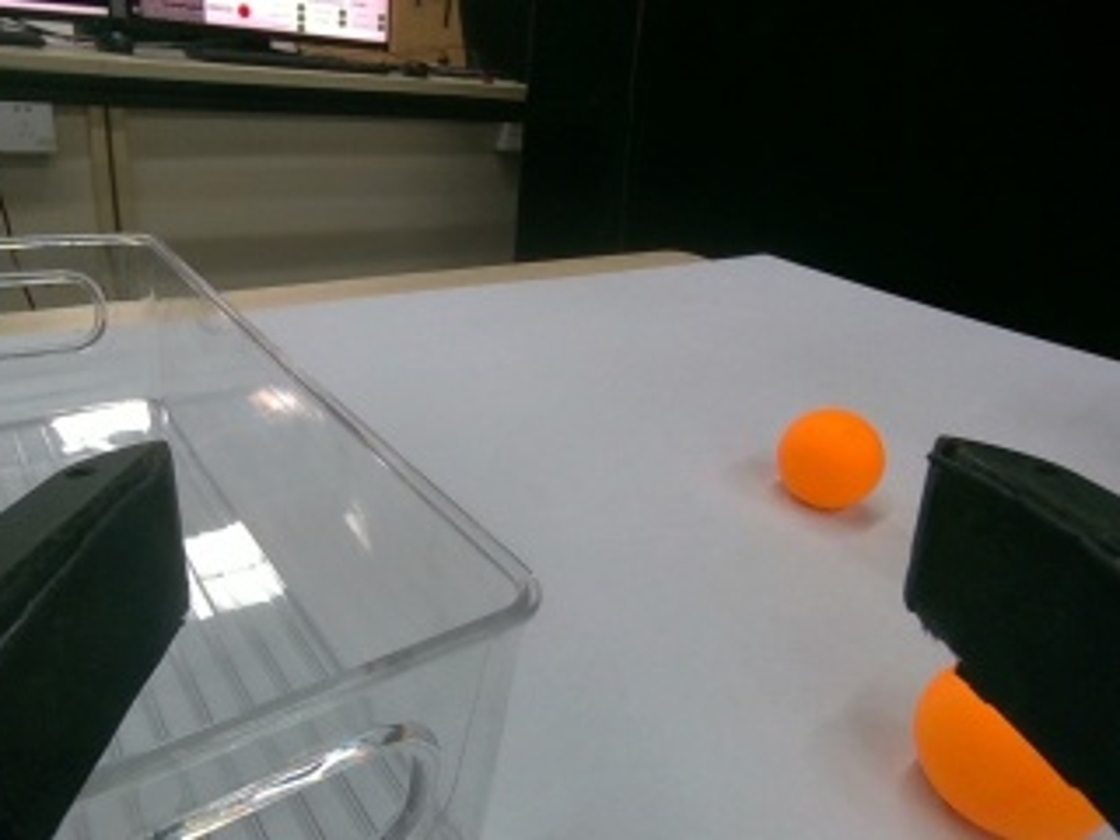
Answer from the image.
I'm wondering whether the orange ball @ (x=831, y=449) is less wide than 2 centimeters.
No
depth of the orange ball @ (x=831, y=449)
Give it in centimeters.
29.0 centimeters
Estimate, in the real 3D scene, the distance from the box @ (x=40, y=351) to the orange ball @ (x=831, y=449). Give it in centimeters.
31.1 centimeters
